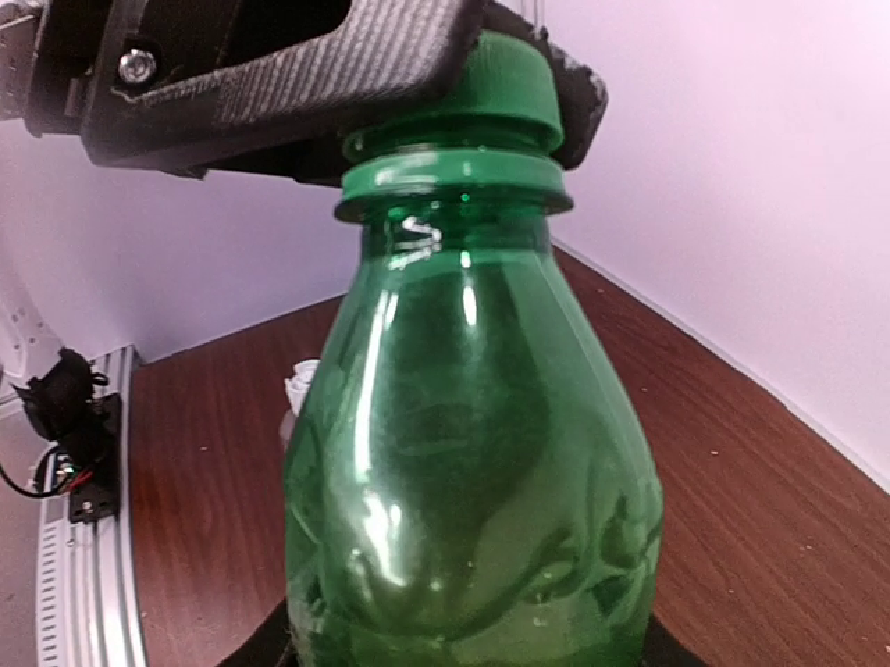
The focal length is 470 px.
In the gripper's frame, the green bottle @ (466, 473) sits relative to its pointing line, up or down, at 5 centimeters up.
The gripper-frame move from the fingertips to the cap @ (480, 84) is 0 centimeters right, 9 centimeters up and 0 centimeters forward.
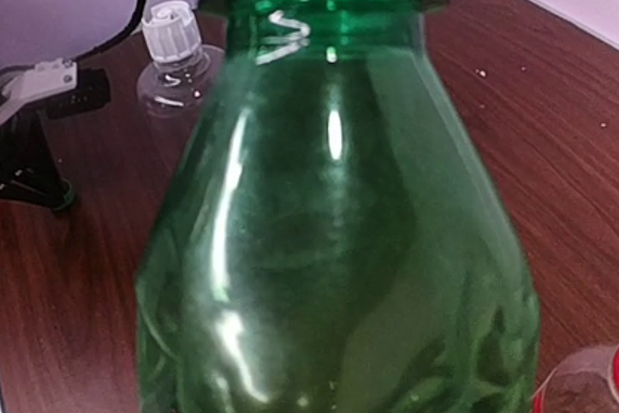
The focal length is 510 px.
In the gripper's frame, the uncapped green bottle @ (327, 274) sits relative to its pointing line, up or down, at 5 centimeters up.
